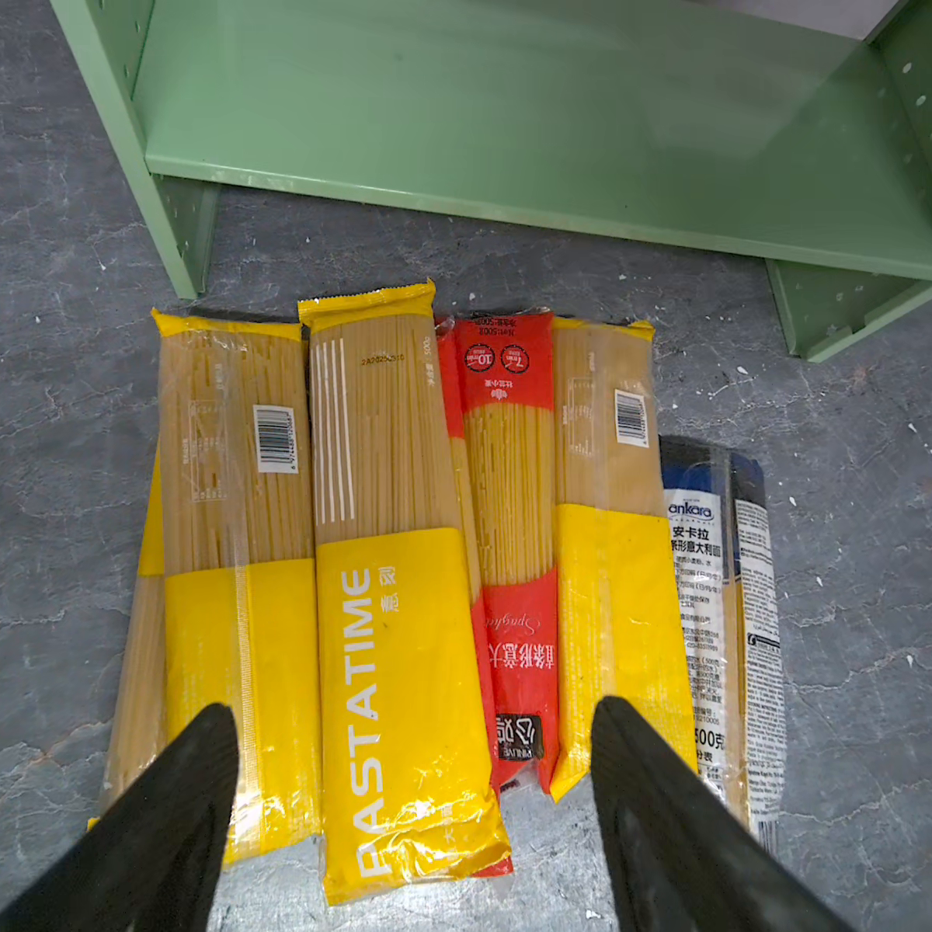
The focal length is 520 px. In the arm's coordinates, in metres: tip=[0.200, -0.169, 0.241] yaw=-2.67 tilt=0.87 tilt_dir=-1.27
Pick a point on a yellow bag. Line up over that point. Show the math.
Yellow bag: at (409, 798)
Where the gripper would land: (346, 699)
Error right in the picture ≈ 0.030 m
Error up in the picture ≈ -0.040 m
Picture right, in the arm's axes = (cos(yaw), sin(yaw)) = (cos(-2.67), sin(-2.67)) = (-0.891, -0.454)
Picture up, in the arm's axes = (-sin(yaw), cos(yaw)) = (0.454, -0.891)
Move = error right × picture right + error up × picture up = 0.030 × (-0.891, -0.454) + (-0.040) × (0.454, -0.891) = (-0.045, 0.022) m
New position = tip + move = (0.200, -0.169) + (-0.045, 0.022) = (0.155, -0.147) m
Length of the move = √((-0.045)² + 0.022²) = 0.050 m
Lined up to begin with (within 0.02 m)? 0.050 ≥ 0.02, so no
